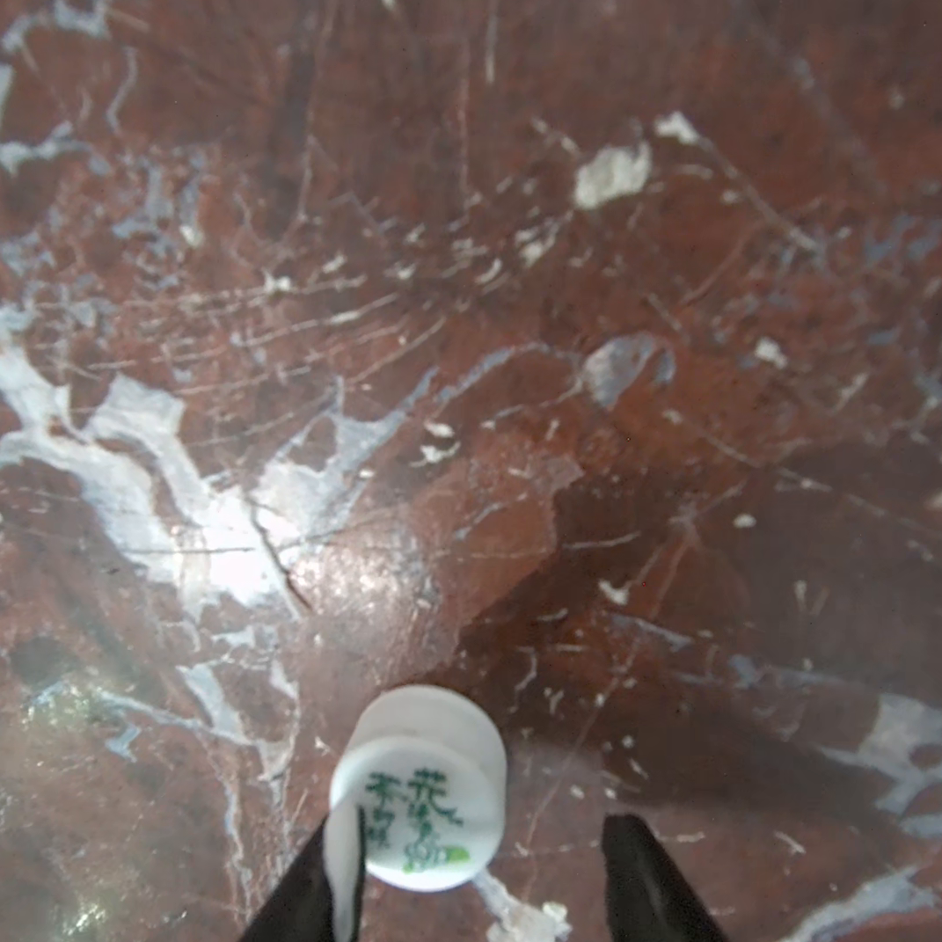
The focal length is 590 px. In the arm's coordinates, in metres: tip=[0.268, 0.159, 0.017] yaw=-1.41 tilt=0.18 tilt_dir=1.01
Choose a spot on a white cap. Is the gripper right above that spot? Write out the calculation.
White cap: at (417, 805)
Where the gripper would land: (482, 835)
Gap right in the picture ~ -0.010 m
Gap up in the picture ~ 0.005 m
Picture right, in the arm's axes = (cos(yaw), sin(yaw)) = (cos(-1.41), sin(-1.41)) = (0.160, -0.987)
Picture up, in the arm's axes = (-sin(yaw), cos(yaw)) = (0.987, 0.160)
Move = gap right * picture right + gap up * picture up = -0.010 * (0.160, -0.987) + 0.005 * (0.987, 0.160) = (0.003, 0.011) m
Target = tip + move = (0.268, 0.159) + (0.003, 0.011) = (0.271, 0.170) m
Length of the move = sqrt(0.003**2 + 0.011**2) = 0.011 m
Lined up (within 0.02 m)? 0.011 < 0.02, so yes
